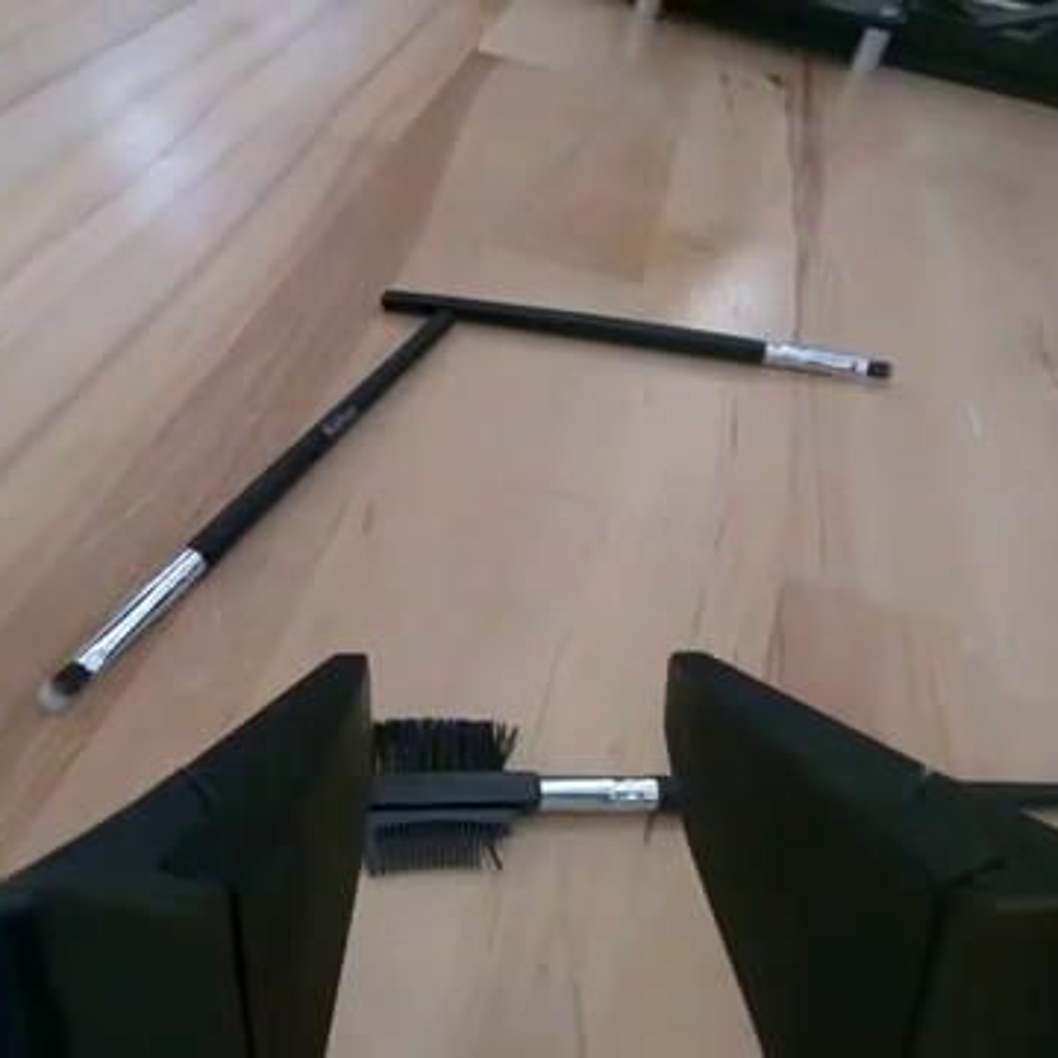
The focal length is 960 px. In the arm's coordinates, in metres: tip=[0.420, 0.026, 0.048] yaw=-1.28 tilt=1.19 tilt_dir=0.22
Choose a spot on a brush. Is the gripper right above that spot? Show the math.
Brush: pixel (553, 792)
Where the gripper would land: (451, 921)
Gap right in the image ≈ 0.017 m
Gap up in the image ≈ 0.022 m
Image right, in the arm's axes = (cos(yaw), sin(yaw)) = (cos(-1.28), sin(-1.28)) = (0.287, -0.958)
Image up, in the arm's axes = (-sin(yaw), cos(yaw)) = (0.958, 0.287)
Move = gap right × image right + gap up × image up = 0.017 × (0.287, -0.958) + 0.022 × (0.958, 0.287) = (0.026, -0.010) m
New position = tip + move = (0.420, 0.026) + (0.026, -0.010) = (0.446, 0.016) m
Distance to move = √(0.026² + (-0.010)²) = 0.028 m
Lined up (within 0.02 m)? 0.028 ≥ 0.02, so no
